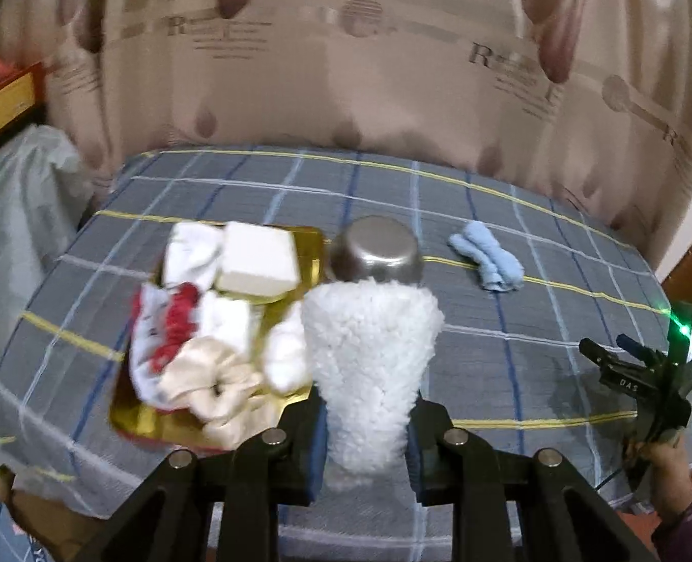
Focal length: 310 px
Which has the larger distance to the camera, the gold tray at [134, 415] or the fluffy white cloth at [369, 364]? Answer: The gold tray
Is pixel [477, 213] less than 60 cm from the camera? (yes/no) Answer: Yes
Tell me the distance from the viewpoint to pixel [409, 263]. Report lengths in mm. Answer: ~343 mm
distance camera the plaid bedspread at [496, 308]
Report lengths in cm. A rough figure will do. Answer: ~35 cm
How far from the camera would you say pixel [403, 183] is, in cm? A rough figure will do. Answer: ~52 cm
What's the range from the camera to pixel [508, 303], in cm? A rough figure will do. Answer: ~36 cm
